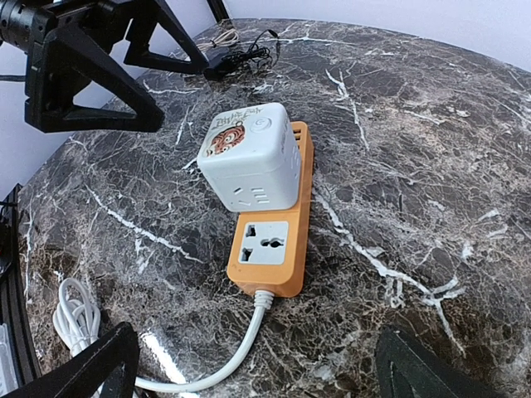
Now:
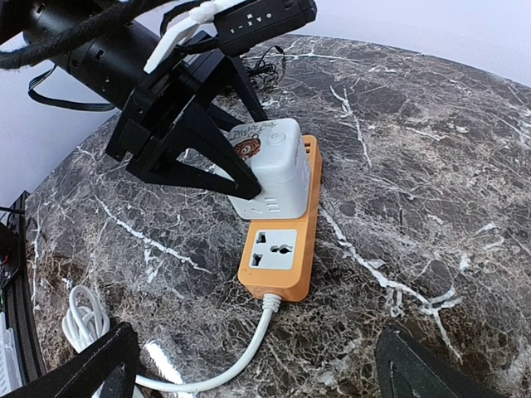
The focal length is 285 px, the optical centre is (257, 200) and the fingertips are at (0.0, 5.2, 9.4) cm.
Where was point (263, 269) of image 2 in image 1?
[253, 265]
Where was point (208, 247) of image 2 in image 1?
[199, 236]
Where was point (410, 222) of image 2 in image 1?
[410, 208]
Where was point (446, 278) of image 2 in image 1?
[448, 267]
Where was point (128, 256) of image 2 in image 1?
[119, 247]
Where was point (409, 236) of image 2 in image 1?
[409, 223]
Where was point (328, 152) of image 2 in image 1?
[324, 135]
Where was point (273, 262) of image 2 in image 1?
[264, 257]
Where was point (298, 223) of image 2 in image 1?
[289, 214]
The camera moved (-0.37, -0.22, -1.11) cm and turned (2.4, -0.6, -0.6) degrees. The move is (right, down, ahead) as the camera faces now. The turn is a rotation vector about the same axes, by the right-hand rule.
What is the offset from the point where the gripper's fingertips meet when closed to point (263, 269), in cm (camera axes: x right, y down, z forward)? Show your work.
Match in image 1: (253, 265)
Lens distortion: small
With the camera's turn undone = (253, 265) rotated by (-2.4, 0.6, 0.6) degrees = (255, 278)
Disparity in y = 278 - 269 = 9 px, too small to triangulate
Depth by eye ≈ 20.0 cm
Right of the camera ≈ 0.4 cm
Down from the camera ≈ 5.0 cm
Offset = (right, down, depth) - fingertips = (0.4, 5.0, 20.0) - (0.0, 5.2, 9.4) = (0.4, -0.2, 10.6) cm
Between the fingers? no
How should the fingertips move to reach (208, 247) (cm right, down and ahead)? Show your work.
Match in image 1: (199, 236)
Lens distortion: small
With the camera's turn undone = (199, 236) rotated by (-2.4, 0.6, 0.6) degrees = (201, 248)
Disparity in x = 201 - 208 = -7 px, too small to triangulate
Depth by eye ≈ 27.2 cm
Right of the camera ≈ -4.8 cm
Down from the camera ≈ 4.7 cm
Offset = (right, down, depth) - fingertips = (-4.8, 4.7, 27.2) - (0.0, 5.2, 9.4) = (-4.8, -0.5, 17.8) cm
Between the fingers? no
